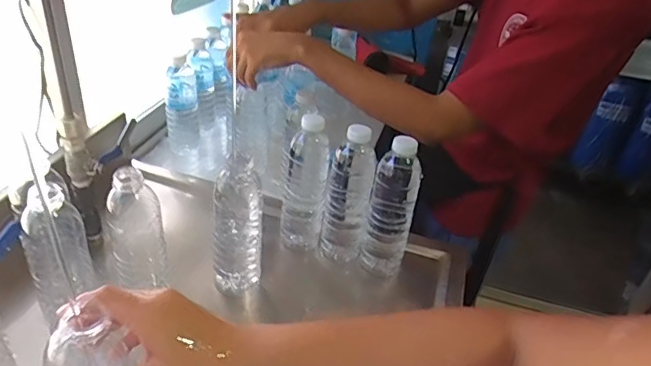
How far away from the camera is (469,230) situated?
1.017m

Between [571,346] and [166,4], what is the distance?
93.6 centimetres

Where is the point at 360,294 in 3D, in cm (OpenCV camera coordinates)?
(4.9, 16.0, 72.5)

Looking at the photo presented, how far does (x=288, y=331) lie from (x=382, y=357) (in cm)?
7.5

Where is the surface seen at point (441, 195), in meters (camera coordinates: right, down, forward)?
(0.222, 0.024, 0.982)

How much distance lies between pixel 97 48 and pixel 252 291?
55.4 cm

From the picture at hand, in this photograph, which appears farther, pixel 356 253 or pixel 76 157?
pixel 356 253

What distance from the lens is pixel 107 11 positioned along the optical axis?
0.854 m

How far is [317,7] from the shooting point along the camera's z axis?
0.902m

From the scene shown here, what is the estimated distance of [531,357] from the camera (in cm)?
35.7

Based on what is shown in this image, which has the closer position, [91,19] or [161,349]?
[161,349]

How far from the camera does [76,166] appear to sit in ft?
2.130

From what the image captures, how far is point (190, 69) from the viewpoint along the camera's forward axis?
0.940 metres

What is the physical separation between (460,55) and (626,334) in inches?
56.25

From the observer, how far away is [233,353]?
385mm

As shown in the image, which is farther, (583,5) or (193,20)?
(193,20)

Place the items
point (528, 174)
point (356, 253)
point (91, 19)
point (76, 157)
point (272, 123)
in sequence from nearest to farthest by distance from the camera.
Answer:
point (76, 157) < point (356, 253) < point (91, 19) < point (528, 174) < point (272, 123)

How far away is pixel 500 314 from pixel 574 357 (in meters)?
0.070

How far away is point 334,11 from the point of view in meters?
0.919

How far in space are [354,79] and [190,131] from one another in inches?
15.79

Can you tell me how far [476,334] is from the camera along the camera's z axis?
0.386 metres

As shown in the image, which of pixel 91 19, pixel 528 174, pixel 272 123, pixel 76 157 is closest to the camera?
pixel 76 157

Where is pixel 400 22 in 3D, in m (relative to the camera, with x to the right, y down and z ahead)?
(0.151, -0.327, 1.029)
